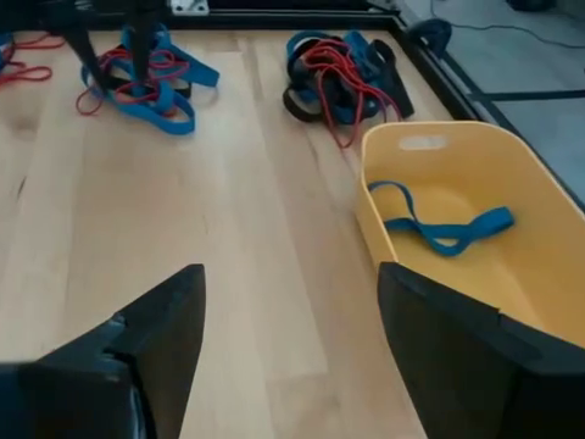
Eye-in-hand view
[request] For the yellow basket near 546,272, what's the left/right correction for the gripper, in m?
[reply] 0.225 metres to the right.
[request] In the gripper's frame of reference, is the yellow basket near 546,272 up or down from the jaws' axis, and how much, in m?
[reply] 0.094 metres down.
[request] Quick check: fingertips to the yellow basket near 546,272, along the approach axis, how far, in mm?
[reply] Approximately 180 millimetres.
